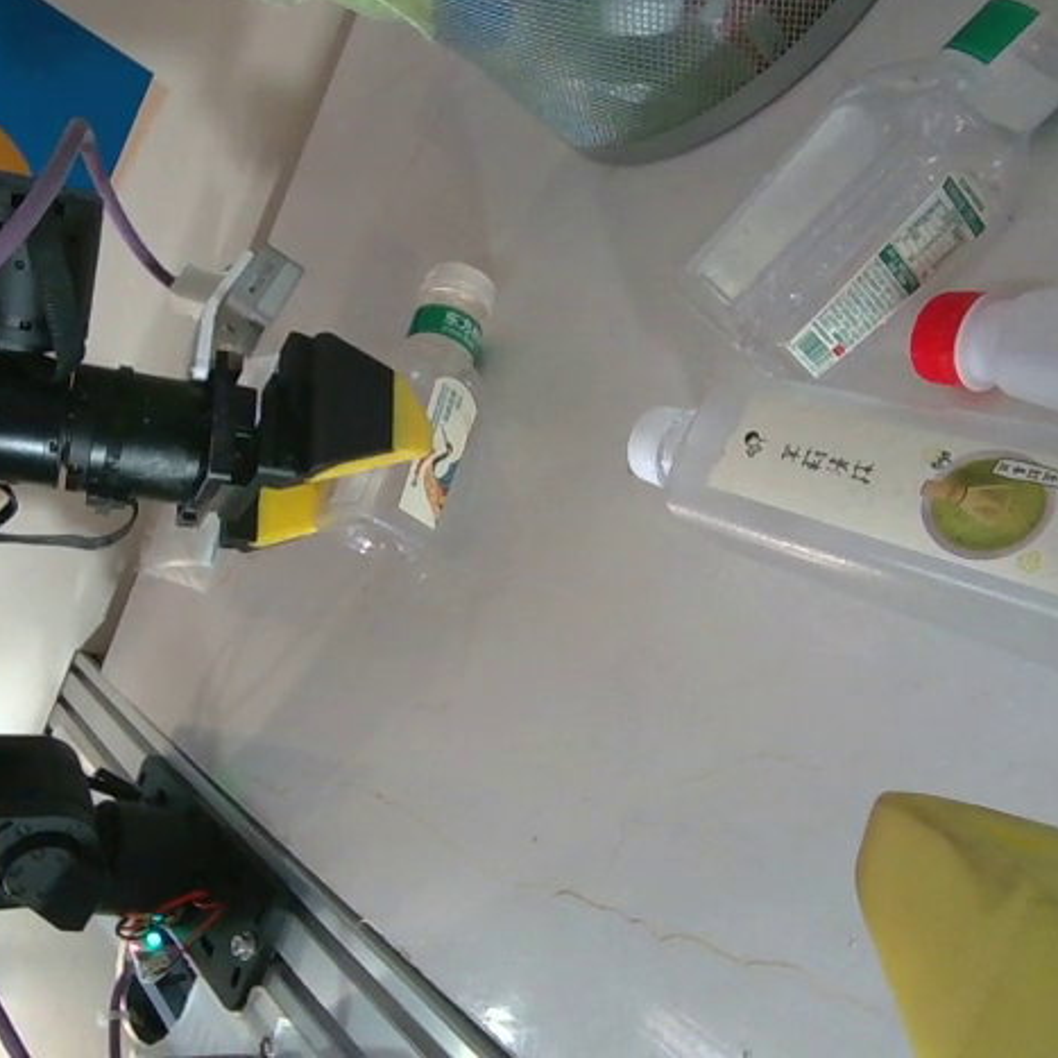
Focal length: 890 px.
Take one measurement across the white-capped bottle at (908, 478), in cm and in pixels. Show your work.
Real span ≈ 5.4 cm
Edges: (867, 594), (933, 411)
Apparent span = √((933 - 867)² + (594 - 411)²) = 195 px
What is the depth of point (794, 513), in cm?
26.3
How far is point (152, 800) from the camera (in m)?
0.592
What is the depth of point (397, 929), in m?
0.405
